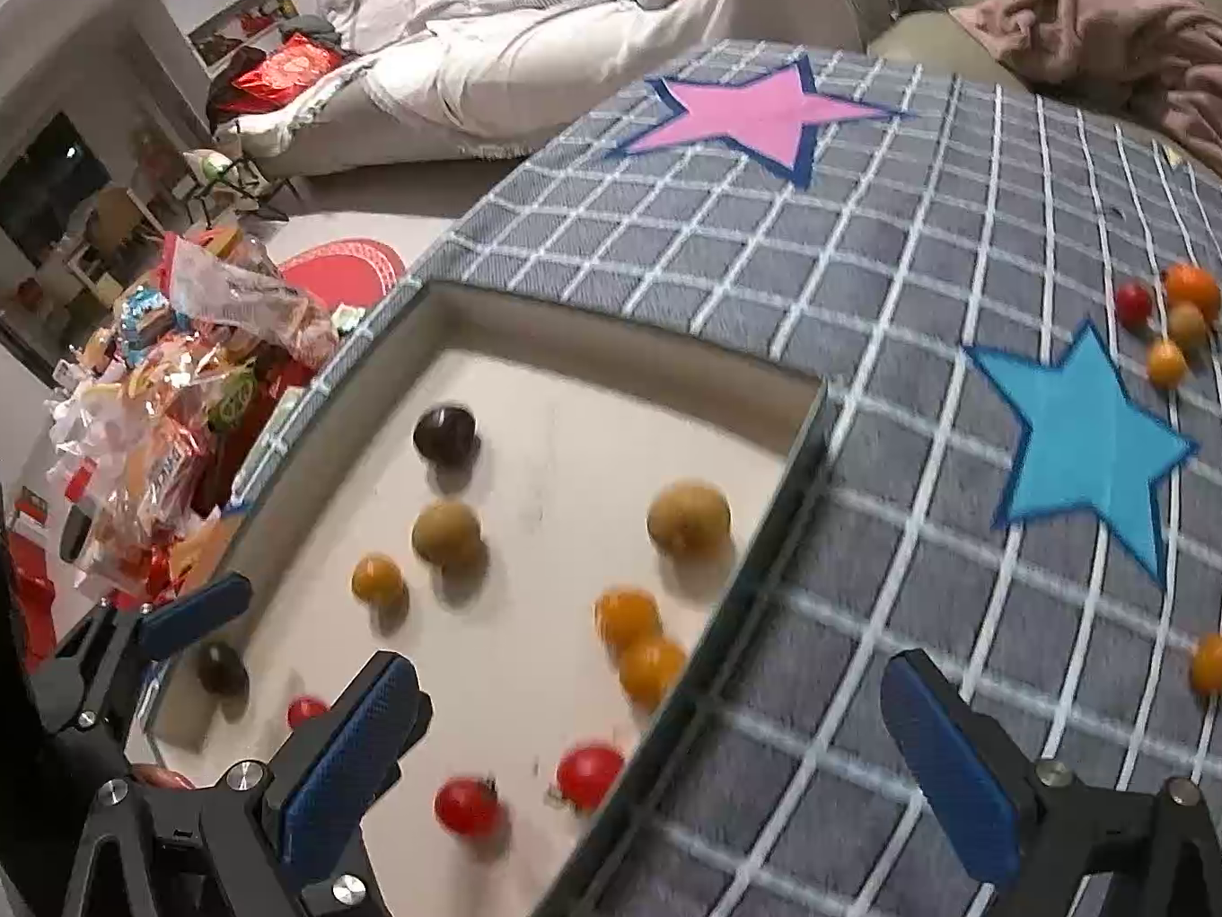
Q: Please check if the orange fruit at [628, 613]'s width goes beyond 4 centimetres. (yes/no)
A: no
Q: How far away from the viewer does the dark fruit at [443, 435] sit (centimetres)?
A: 22 centimetres
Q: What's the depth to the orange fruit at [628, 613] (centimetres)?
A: 17 centimetres
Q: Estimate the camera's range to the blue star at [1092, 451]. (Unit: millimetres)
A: 173 millimetres
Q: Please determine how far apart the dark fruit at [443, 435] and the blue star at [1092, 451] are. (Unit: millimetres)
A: 271 millimetres
